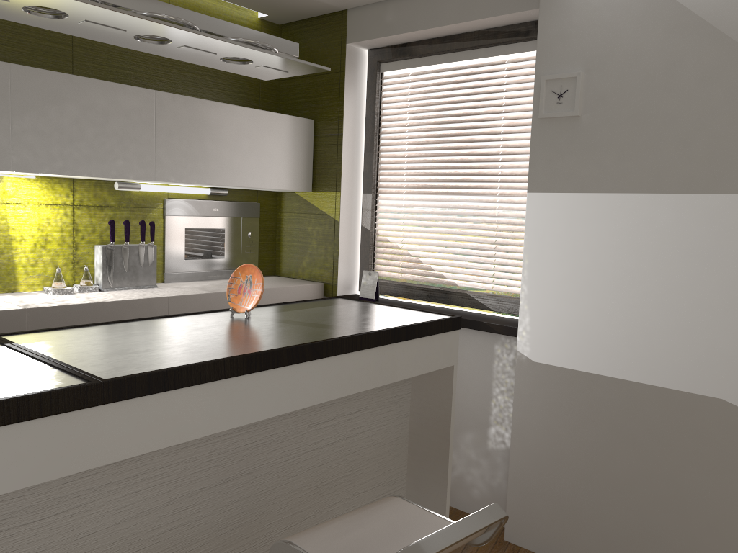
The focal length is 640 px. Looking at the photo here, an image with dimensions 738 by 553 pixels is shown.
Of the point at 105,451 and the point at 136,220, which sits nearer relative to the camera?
the point at 105,451

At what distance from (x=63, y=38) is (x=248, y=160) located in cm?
104

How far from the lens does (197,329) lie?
2063 millimetres

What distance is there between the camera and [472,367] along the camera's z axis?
3.24 m

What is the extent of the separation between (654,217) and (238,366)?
1.75 meters

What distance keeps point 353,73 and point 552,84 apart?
1.37 metres

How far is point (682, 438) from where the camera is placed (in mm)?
2498

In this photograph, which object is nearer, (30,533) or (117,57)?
(30,533)

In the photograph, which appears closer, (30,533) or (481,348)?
(30,533)

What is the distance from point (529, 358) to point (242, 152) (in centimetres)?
185

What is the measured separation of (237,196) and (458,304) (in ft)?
4.91

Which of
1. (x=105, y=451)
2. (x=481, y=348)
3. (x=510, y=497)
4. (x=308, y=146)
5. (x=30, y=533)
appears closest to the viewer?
(x=105, y=451)

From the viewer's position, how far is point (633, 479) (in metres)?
2.63

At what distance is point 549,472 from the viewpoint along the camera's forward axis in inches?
113

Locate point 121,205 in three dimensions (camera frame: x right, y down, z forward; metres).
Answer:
(-1.29, -0.37, 3.32)

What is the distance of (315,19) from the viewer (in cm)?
382

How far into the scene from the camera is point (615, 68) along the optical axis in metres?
2.59

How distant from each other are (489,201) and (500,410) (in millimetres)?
1068

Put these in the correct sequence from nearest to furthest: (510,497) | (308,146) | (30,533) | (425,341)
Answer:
(30,533) < (425,341) < (510,497) < (308,146)

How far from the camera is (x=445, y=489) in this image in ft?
8.49

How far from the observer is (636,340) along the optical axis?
8.50 feet

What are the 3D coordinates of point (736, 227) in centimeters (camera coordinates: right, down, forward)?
(135, -18, 234)

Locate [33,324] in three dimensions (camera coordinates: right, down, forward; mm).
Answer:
(-1365, 195, 2600)
